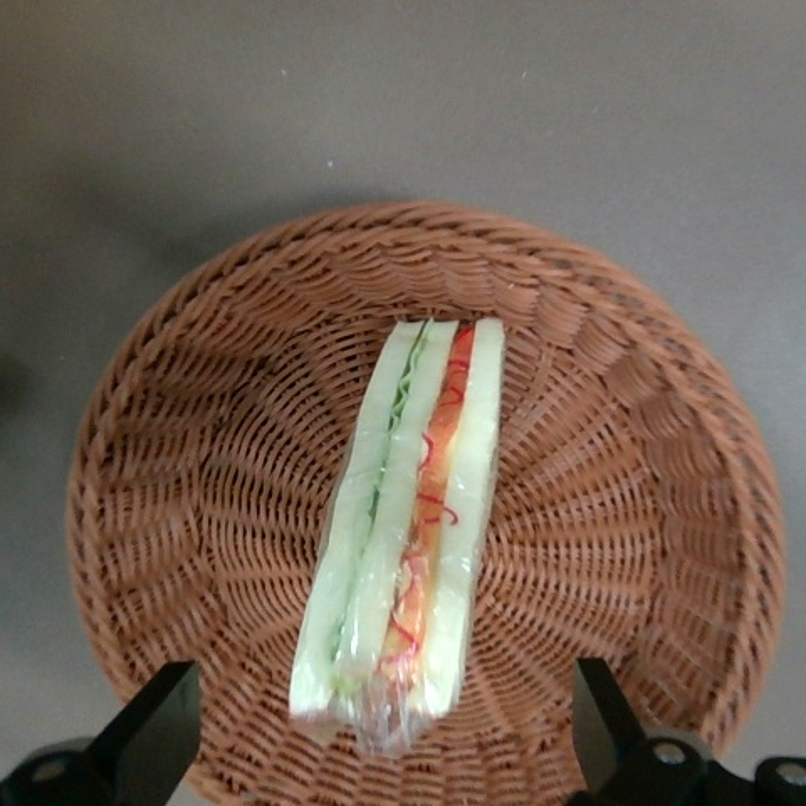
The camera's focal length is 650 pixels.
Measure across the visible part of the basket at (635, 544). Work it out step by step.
Actual size ≈ 28.0 cm
Edges: (68, 504), (778, 504)
Size in pixels = 778 − 68 = 710 px
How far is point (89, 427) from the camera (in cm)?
25.7
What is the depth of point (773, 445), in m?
0.289
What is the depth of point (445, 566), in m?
0.201
